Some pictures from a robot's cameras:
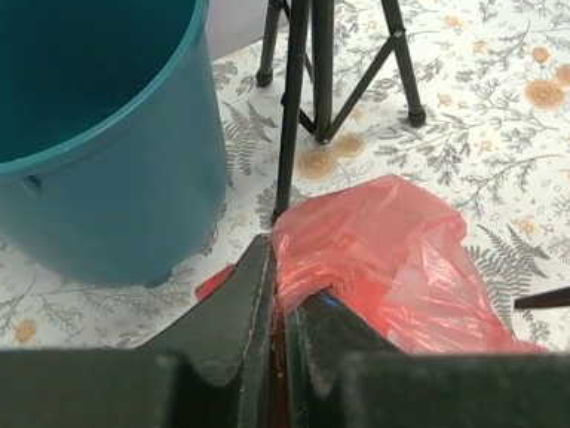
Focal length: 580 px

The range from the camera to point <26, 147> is 53.5 centimeters.
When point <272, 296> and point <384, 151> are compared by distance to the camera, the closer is point <272, 296>.
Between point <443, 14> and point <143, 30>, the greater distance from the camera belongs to point <443, 14>.
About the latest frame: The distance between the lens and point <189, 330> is 8.7 centimeters.
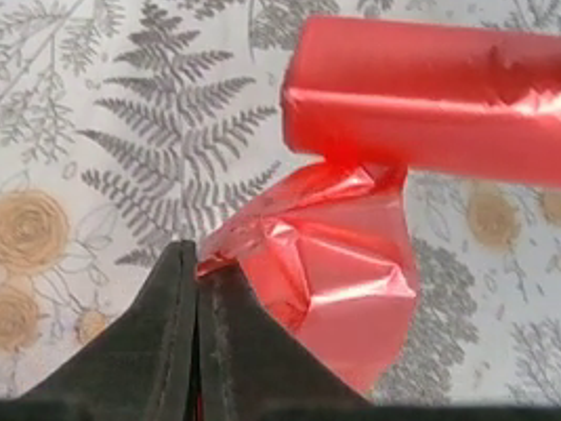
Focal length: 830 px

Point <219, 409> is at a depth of 7.8 centimeters.
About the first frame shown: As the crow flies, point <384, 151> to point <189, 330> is 53.6 centimeters.
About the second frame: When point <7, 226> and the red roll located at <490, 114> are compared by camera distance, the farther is point <7, 226>.
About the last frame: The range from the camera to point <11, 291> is 37.1 centimeters.
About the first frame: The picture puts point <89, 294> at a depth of 55.5 centimeters.
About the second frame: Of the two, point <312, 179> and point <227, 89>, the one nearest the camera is point <312, 179>.
